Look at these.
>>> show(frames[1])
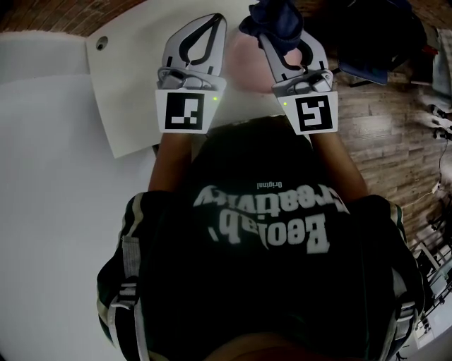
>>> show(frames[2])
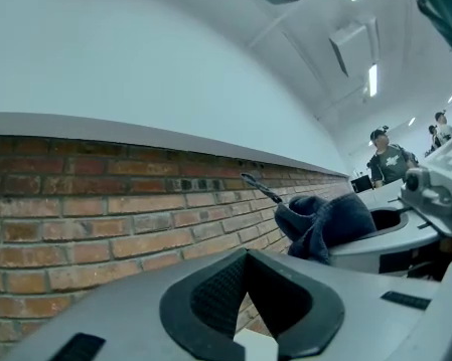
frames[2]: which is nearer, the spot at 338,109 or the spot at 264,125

The spot at 264,125.

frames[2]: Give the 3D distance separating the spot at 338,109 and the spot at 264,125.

Around 3886 millimeters.

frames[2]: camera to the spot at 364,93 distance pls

Around 2341 millimeters.

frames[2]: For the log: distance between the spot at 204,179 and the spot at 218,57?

Around 838 millimeters.

